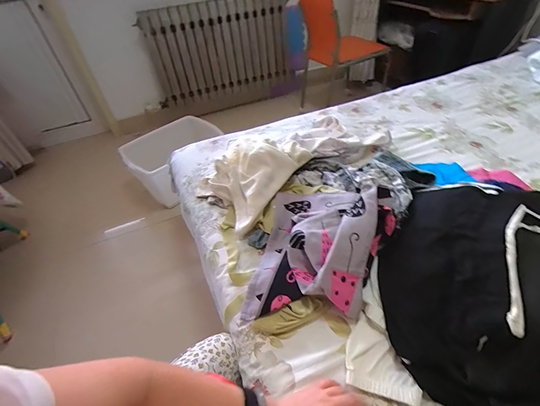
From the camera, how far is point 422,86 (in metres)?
1.288

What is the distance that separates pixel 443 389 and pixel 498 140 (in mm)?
882

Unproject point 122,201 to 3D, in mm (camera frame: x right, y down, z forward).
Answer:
(-885, -11, 1727)

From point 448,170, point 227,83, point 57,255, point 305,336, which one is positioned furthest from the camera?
point 227,83

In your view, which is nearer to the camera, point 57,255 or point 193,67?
point 57,255

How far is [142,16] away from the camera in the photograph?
163.0cm

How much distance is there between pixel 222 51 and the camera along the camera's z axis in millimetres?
2022

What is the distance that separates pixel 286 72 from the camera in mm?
2169

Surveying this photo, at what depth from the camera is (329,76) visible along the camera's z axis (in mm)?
2064

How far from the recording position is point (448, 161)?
2.984 ft

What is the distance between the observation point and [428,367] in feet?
1.493

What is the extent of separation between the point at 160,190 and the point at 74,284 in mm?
943

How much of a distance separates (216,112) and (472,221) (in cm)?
193.3

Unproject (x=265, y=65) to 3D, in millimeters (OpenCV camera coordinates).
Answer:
(-32, -1010, 2123)

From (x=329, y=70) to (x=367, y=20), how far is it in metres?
0.473

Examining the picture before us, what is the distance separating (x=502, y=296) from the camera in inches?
17.10

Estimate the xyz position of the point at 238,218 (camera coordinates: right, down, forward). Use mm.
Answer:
(-81, 38, 739)

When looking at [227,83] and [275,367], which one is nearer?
[275,367]

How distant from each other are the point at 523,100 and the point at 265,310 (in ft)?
4.282

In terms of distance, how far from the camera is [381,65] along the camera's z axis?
2.291m

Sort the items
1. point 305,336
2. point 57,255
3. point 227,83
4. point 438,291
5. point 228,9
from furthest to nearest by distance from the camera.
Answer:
point 227,83
point 228,9
point 57,255
point 305,336
point 438,291

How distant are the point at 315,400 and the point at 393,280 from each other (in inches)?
9.94

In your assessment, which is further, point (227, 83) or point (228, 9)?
point (227, 83)
